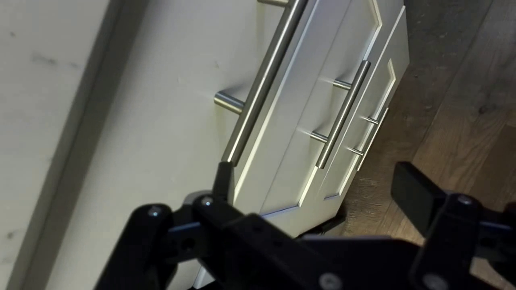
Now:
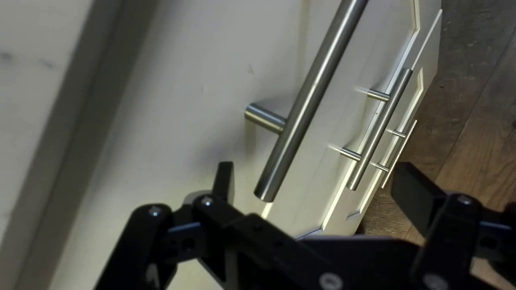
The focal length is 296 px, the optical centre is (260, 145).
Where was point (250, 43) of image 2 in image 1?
[215, 44]
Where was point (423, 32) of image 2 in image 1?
[386, 27]
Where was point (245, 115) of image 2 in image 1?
[214, 101]
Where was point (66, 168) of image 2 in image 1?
[81, 136]
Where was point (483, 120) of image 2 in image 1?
[453, 107]
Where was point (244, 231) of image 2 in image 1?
on the gripper
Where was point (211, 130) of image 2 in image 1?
[186, 112]
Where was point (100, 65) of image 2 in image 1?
[103, 64]
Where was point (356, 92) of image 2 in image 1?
[321, 82]
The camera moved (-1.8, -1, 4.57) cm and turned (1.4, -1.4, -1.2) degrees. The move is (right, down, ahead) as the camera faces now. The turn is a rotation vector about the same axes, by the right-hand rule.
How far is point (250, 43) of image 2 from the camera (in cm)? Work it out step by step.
Same point in image 1: (215, 44)
Lens distortion: small
Corrected for the turn = (215, 44) rotated by (-1.4, 1.4, 1.2) degrees = (225, 51)
Disparity in x = 225 - 250 = -25 px
Pixels from centre = 225 - 260 = -35 px
Depth = (focal length × move right - pixels from centre × move ahead) / disparity = (296 × (-1.8) - (-35) × 4.57) / (-25) = (-532.8 - (-159.95)) / (-25) = -372.85 / (-25) = 14.9 cm
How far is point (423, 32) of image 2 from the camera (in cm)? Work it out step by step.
Same point in image 1: (386, 27)
Lens distortion: small
Corrected for the turn = (386, 27) rotated by (-1.4, 1.4, 1.2) degrees = (396, 37)
Disparity in x = 396 - 423 = -27 px
Pixels from centre = 396 - 260 = 136 px
Depth = (focal length × move right - pixels from centre × move ahead) / disparity = (296 × (-1.8) - 136 × 4.57) / (-27) = (-532.8 - 621.52) / (-27) = -1154.32 / (-27) = 42.8 cm
